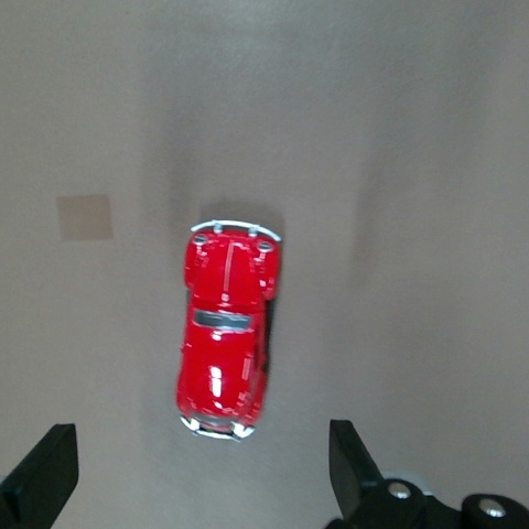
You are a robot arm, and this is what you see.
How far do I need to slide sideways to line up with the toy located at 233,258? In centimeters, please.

Right by 1.0 cm.

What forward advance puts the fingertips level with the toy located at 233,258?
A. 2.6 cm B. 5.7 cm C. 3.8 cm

C. 3.8 cm

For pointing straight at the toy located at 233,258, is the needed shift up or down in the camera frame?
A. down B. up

B. up

